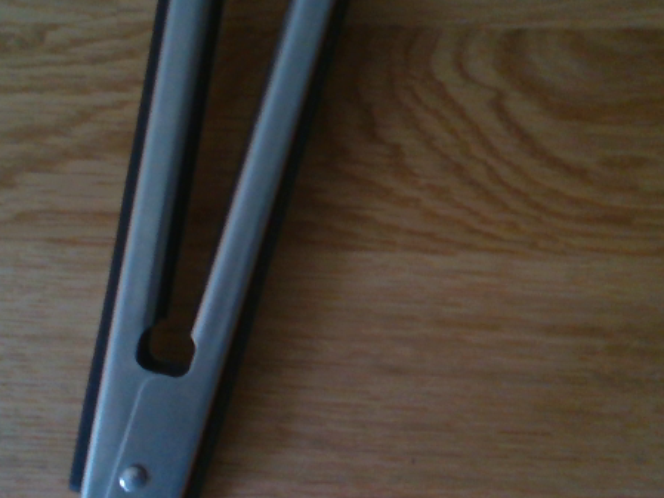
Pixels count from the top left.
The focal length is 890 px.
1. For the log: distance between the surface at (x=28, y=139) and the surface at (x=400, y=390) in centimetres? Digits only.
10.0
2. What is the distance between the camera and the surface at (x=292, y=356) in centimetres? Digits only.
19.9
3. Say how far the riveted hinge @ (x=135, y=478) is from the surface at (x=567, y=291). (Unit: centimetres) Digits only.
10.1
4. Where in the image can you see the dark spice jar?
Not in this picture.
